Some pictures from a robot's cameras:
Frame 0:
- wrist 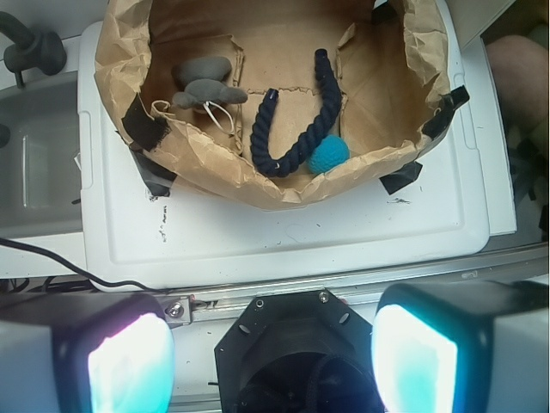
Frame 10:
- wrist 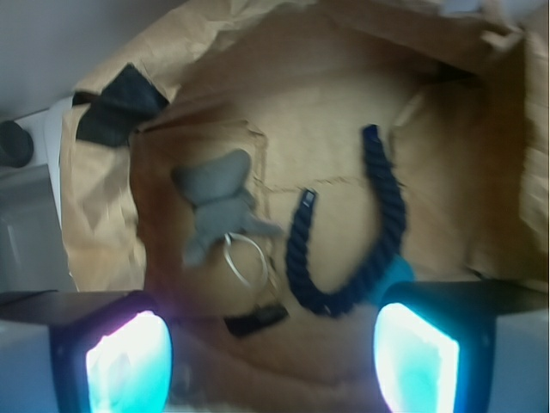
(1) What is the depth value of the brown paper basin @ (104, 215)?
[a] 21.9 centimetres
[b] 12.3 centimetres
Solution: b
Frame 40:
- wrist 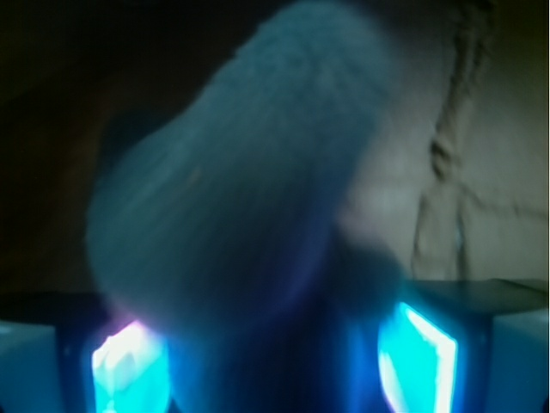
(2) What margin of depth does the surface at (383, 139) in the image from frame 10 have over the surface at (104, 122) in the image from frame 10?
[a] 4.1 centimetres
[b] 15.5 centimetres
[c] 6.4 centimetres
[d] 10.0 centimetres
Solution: d
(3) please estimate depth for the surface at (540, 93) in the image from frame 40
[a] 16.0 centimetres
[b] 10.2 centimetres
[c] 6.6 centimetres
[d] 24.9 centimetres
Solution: c
